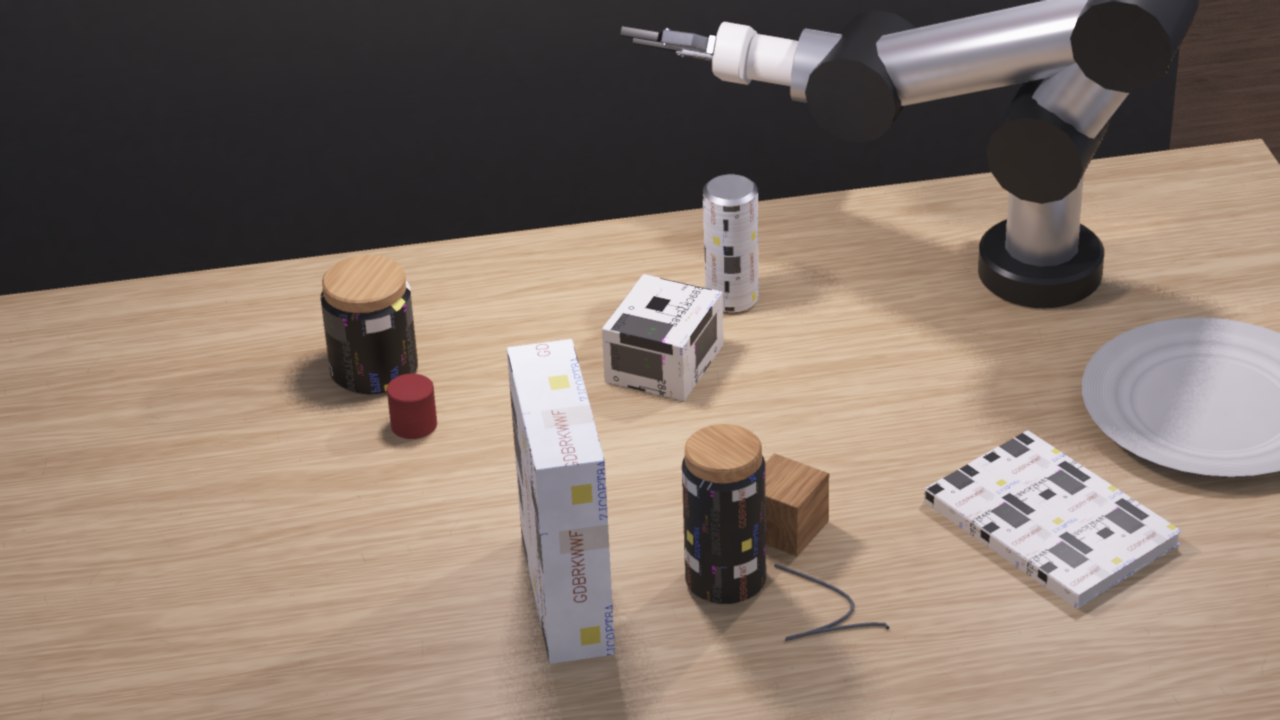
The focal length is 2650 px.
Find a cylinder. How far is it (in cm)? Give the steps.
Pixel: (412, 406)
Opposite edges: (408, 374), (415, 438)
Span in the image = √((415 − 408)² + (438 − 374)²) = 64 px
Actual span ≈ 6.1 cm
Depth = focal length × actual span ÷ span in the image = 2650 × 6.1 ÷ 64 = 252.6 cm
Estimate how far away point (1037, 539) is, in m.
2.308
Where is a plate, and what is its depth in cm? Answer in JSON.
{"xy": [1191, 395], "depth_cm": 248.4}
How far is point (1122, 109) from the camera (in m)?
3.142
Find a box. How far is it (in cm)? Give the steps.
Pixel: (663, 337)
Opposite edges: (650, 392), (675, 281)
Span in the image = √((675 − 650)² + (392 − 281)²) = 114 px
Actual span ≈ 11.5 cm
Depth = focal length × actual span ÷ span in the image = 2650 × 11.5 ÷ 114 = 267.3 cm
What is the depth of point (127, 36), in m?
2.861
